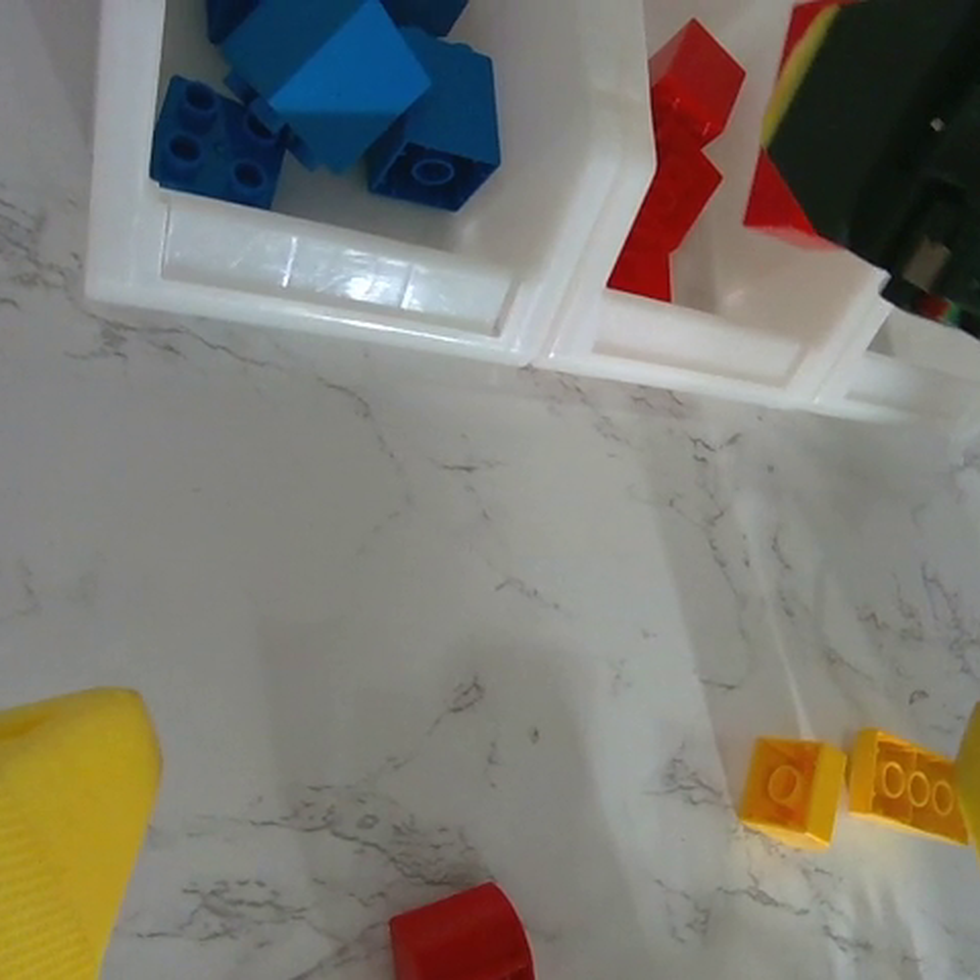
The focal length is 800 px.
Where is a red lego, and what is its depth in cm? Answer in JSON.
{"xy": [466, 938], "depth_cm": 20.8}
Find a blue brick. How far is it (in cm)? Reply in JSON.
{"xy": [435, 158], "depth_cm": 24.2}
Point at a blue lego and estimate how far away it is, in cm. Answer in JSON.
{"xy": [213, 152], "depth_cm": 20.8}
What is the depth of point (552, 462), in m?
0.277
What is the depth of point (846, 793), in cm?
31.7
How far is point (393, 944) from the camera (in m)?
0.212
